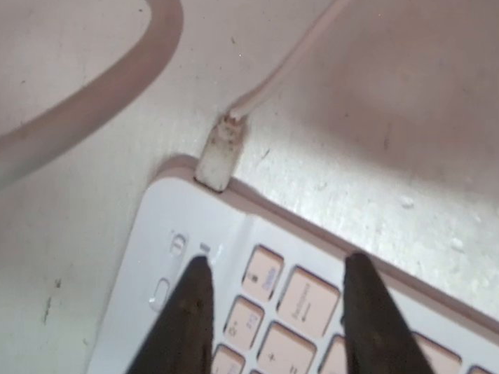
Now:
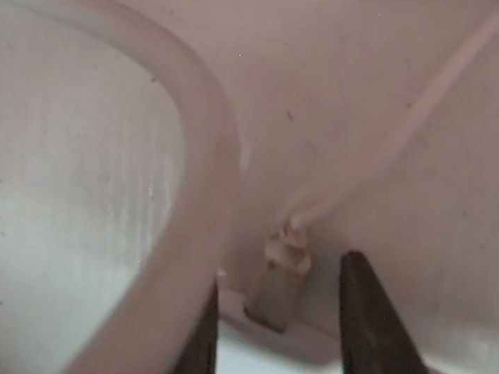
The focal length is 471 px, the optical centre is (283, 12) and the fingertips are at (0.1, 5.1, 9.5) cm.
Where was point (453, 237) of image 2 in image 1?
[339, 130]
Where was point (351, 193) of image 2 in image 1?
[271, 94]
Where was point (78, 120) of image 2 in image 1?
[84, 37]
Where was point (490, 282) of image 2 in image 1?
[363, 163]
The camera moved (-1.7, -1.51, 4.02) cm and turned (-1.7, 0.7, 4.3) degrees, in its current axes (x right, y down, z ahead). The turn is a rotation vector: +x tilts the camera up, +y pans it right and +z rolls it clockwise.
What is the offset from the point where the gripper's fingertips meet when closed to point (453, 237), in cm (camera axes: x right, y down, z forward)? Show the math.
Match in image 1: (339, 130)
Lens distortion: small
Corrected for the turn = (339, 130) rotated by (1.7, -0.7, -4.3) degrees = (341, 111)
Shift in y = 111 − 237 = -126 px
Pixels from centre = 111 − 12 = 99 px
Depth = (focal length × move down − pixels from centre × move ahead) ÷ shift = (471 × (-1.51) − 99 × 4.02) ÷ (-126) = (-711.21 − 397.98) ÷ (-126) = -1109.19 ÷ (-126) = 8.8 cm
Right of the camera ≈ 3.2 cm
Down from the camera ≈ 3.9 cm
From the fingertips = (right, down, depth) − fingertips = (3.2, 3.9, 8.8) − (0.1, 5.1, 9.5) = (3.1, -1.2, -0.7) cm
Would the fingertips close on that exact spot? maybe
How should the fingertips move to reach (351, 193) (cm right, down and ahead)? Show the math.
Match in image 1: (271, 94)
Lens distortion: small
Corrected for the turn = (271, 94) rotated by (1.7, -0.7, -4.3) degrees = (271, 81)
Shift in y = 81 − 193 = -112 px
Pixels from centre = 81 − 12 = 69 px
Depth = (focal length × move down − pixels from centre × move ahead) ÷ shift = (471 × (-1.51) − 69 × 4.02) ÷ (-112) = (-711.21 − 277.38) ÷ (-112) = -988.59 ÷ (-112) = 8.8 cm
Right of the camera ≈ 1.3 cm
Down from the camera ≈ 3.2 cm
From the fingertips = (right, down, depth) − fingertips = (1.3, 3.2, 8.8) − (0.1, 5.1, 9.5) = (1.2, -1.9, -0.7) cm
Would the fingertips close on that exact spot? no
